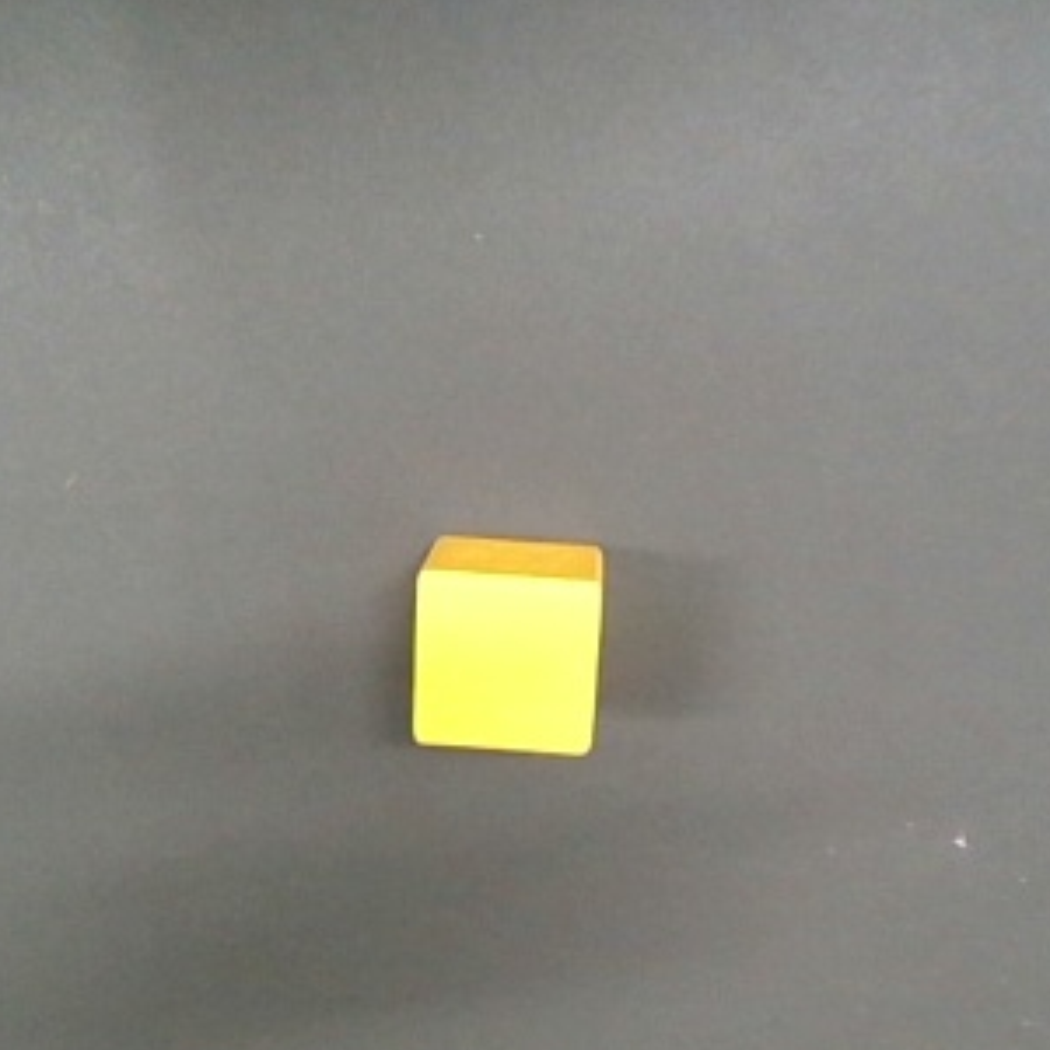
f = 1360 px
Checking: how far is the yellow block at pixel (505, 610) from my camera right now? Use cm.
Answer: 36.6 centimeters
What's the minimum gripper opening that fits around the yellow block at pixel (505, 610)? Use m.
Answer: 0.048 meters
